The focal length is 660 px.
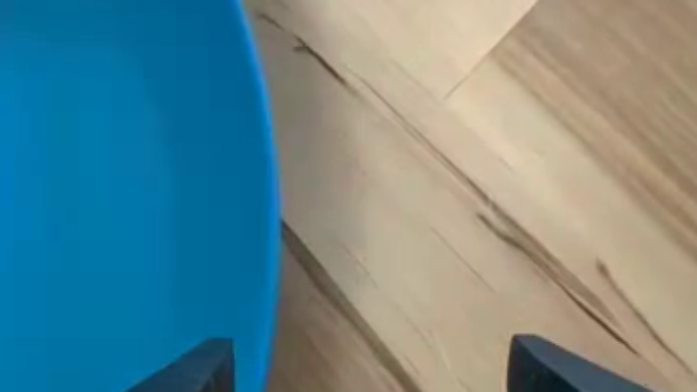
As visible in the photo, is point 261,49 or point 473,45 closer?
point 473,45

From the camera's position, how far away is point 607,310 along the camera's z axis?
4.76 inches

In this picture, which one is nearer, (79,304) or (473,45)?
(473,45)

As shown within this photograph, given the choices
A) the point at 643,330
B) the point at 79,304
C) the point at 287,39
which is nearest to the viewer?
the point at 643,330

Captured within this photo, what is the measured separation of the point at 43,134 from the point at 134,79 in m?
0.037

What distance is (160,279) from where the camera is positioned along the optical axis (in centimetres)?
16.3

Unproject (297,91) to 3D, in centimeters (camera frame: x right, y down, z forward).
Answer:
(-1.2, -2.3, 15.1)

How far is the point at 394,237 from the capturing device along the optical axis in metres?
0.139

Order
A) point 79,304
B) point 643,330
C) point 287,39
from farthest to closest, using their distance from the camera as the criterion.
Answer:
1. point 79,304
2. point 287,39
3. point 643,330

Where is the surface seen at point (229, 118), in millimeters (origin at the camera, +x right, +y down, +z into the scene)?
(-27, -17, 150)

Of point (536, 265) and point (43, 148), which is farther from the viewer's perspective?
point (43, 148)

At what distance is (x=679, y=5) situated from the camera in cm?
12.0

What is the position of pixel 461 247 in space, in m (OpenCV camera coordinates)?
(0.023, 0.011, 0.133)

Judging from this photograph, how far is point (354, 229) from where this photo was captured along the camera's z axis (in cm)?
14.3

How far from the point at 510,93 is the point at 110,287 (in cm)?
11.2

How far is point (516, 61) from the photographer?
0.431ft

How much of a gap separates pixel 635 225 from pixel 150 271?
0.112m

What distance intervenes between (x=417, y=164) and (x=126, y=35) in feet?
0.278

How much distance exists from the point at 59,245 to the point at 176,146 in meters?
0.051

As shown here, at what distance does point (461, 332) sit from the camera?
0.432 ft

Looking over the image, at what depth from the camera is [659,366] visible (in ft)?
0.383

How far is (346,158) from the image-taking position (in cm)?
14.5
